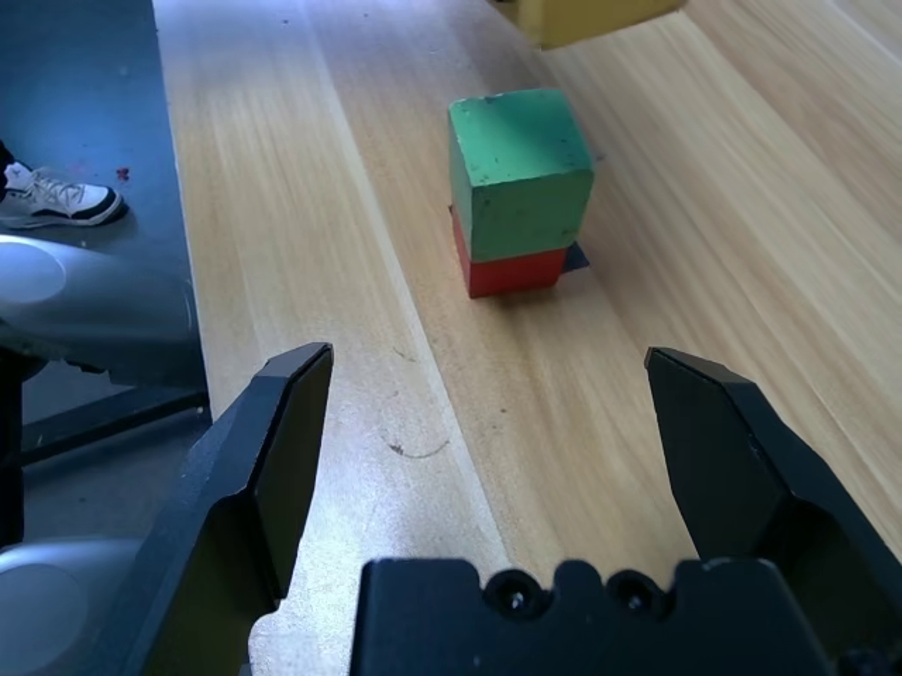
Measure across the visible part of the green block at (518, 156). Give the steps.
Real size ~ 5.5 cm
Edge pixels: (510, 94), (533, 253)
Size in the image = sqrt((533 - 510)**2 + (253 - 94)**2) = 161 px
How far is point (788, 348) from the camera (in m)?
0.225
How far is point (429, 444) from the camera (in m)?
0.210
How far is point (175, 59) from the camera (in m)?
0.326
